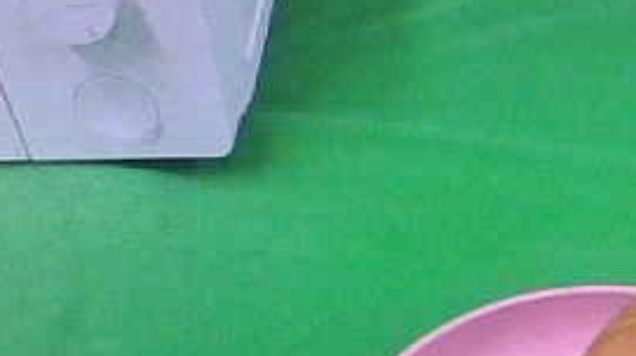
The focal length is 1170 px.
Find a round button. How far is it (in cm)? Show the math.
Location: (113, 108)
Endpoints: (76, 108), (158, 108)
Size in the image = 158 − 76 = 82 px
Real size ≈ 3.5 cm
Depth = focal length × real size ÷ size in the image = 1170 × 3.5 ÷ 82 = 49.9 cm
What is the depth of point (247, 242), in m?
0.512
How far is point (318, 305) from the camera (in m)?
0.488
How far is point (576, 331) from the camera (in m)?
0.451
